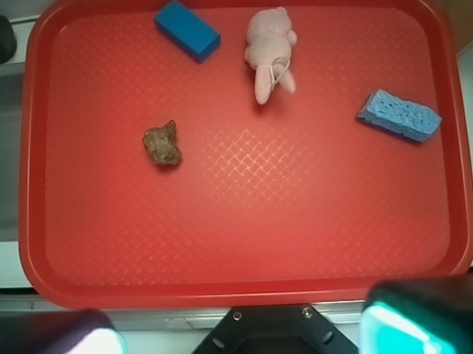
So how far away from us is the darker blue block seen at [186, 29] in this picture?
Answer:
12.0 inches
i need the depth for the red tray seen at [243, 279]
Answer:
11.8 inches
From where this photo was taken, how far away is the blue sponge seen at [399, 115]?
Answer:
11.6 inches
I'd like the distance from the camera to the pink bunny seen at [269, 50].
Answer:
11.3 inches
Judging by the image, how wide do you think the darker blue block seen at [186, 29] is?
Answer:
1.3 inches
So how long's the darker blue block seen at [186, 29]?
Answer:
2.6 inches
